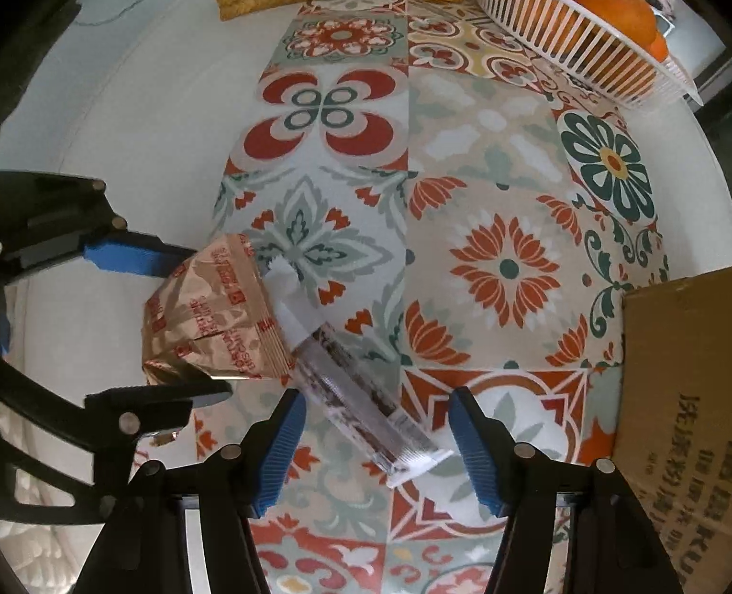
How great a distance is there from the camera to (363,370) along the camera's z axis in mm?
114

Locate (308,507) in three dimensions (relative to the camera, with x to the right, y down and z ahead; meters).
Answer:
(-0.029, 0.100, 0.114)

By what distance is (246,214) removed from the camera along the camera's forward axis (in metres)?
0.14

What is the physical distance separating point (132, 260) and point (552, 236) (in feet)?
0.65

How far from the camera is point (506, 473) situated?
0.196 feet

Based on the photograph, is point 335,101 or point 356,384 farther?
point 335,101

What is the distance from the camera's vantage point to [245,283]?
115 mm

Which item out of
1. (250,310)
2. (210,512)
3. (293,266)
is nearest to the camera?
(210,512)

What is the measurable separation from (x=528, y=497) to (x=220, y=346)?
11.0 cm

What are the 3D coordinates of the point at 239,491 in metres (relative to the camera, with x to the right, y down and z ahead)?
(-0.034, 0.050, 0.060)

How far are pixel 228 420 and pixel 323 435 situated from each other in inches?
1.87

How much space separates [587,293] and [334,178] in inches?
5.67

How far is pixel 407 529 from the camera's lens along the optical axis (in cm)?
11.0

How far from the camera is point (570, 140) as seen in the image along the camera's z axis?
140mm

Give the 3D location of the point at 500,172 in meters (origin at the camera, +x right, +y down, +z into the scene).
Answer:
(0.071, -0.068, 0.136)

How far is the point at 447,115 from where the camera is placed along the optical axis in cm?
14.3

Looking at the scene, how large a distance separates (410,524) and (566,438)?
0.09 metres

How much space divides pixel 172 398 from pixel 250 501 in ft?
0.15

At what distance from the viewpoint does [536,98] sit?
14.6 cm

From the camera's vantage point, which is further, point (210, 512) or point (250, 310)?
point (250, 310)

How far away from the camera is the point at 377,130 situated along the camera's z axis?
5.58 inches

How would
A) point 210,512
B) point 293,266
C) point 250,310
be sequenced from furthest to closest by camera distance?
1. point 293,266
2. point 250,310
3. point 210,512

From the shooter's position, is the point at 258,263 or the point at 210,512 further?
the point at 258,263
